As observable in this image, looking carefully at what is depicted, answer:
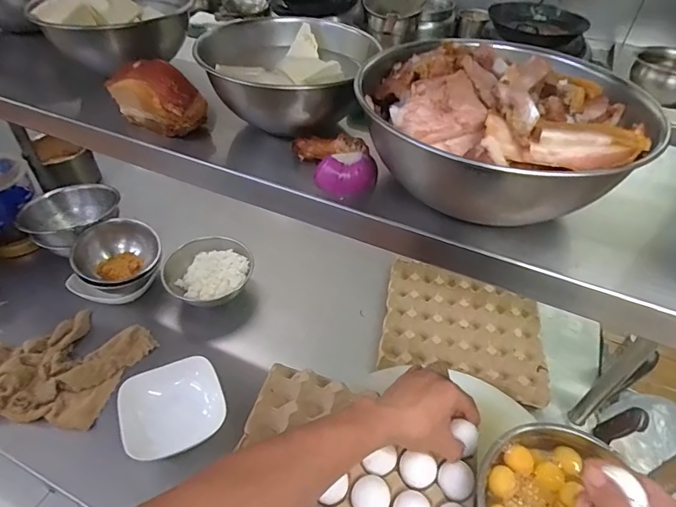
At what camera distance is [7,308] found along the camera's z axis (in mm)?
895

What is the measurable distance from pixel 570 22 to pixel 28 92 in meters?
2.318

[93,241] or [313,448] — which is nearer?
[313,448]

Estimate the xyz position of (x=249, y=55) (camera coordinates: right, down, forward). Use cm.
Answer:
(-8.7, -19.3, 42.6)

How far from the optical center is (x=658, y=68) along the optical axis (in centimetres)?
169.2

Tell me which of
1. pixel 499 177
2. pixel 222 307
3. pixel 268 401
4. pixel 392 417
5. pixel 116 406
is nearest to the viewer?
pixel 499 177

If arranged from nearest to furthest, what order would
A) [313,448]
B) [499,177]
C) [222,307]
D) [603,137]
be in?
1. [603,137]
2. [499,177]
3. [313,448]
4. [222,307]

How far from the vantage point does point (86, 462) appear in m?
0.648

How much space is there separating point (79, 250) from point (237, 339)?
0.361m

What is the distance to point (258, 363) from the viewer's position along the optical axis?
84.6cm

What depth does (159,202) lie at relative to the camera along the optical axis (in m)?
1.110

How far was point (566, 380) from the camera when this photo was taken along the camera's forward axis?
78.4cm

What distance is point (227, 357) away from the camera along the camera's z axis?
2.782ft

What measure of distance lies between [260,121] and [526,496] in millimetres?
463

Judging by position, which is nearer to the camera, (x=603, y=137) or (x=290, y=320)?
(x=603, y=137)

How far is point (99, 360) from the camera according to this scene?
0.764 meters

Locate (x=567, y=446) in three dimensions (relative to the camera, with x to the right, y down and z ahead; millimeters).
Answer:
(261, 219, 495)

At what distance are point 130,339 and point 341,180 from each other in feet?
2.060

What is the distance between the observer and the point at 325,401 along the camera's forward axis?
587 millimetres

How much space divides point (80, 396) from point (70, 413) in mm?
30

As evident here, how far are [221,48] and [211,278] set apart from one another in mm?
534

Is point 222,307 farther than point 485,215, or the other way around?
point 222,307

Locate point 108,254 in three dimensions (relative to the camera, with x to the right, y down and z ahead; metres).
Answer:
(-0.471, 0.002, 0.892)
